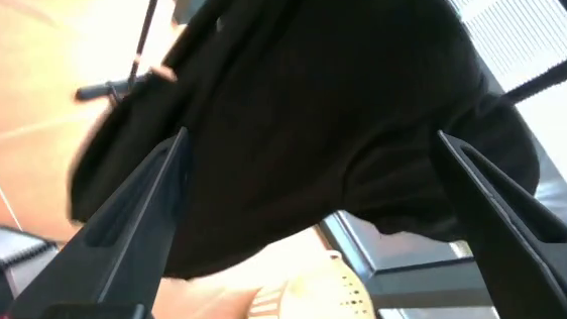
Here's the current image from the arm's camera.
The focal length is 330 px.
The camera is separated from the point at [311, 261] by 137.7 cm.
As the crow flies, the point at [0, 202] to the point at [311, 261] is 108.4 cm.
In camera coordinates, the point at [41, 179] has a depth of 102.1 cm.
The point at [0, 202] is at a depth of 94.9 cm.
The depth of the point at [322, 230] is 149.0 cm.
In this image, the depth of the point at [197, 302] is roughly 111.9 cm.
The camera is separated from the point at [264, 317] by 110.2 cm.
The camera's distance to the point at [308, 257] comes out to 139.8 cm.
